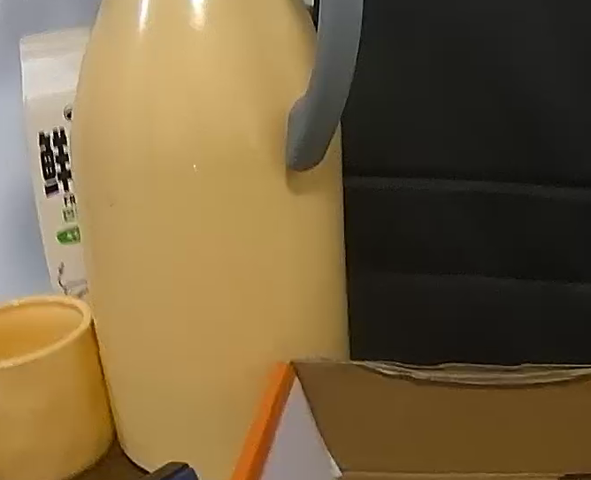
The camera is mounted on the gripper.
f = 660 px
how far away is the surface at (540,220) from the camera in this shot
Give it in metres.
0.394 m.
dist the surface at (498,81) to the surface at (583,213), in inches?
3.9 in.
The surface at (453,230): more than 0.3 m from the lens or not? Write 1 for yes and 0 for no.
1
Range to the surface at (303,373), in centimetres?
30.0 cm.
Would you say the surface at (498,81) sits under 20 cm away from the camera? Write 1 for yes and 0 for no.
0
